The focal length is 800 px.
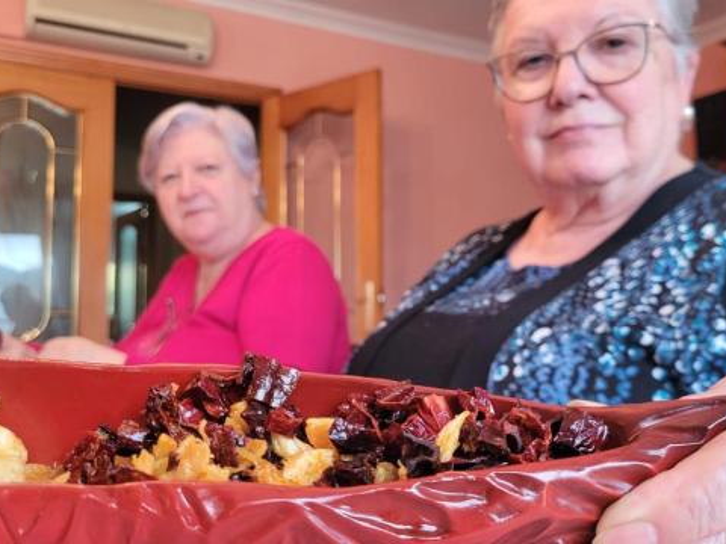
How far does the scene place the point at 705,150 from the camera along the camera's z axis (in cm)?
354

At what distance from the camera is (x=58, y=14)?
3.05 m

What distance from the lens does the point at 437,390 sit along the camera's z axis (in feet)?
1.33

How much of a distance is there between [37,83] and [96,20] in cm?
35

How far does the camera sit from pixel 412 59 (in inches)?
155

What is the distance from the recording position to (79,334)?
128 inches

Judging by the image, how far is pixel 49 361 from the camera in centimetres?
41

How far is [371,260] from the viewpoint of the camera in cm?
319

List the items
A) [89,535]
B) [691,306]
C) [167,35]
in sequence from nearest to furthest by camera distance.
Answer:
[89,535]
[691,306]
[167,35]

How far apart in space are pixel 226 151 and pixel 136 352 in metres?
0.45

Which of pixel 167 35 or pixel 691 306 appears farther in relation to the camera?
pixel 167 35

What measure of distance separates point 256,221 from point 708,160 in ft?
8.38

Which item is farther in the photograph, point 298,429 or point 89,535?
point 298,429

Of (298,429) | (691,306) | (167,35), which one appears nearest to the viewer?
(298,429)

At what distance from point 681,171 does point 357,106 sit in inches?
97.4

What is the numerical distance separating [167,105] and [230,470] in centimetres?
468

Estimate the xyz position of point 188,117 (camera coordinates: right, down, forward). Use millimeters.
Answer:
(-362, -321, 1671)

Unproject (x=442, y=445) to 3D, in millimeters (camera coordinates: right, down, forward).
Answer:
(34, 74, 345)

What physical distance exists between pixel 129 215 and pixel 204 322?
426 cm

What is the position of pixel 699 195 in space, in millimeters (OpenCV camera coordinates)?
(310, -70, 735)

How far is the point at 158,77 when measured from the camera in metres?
3.35

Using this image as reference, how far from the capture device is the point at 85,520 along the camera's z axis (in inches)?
10.0

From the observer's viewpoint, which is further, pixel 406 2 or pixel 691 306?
pixel 406 2
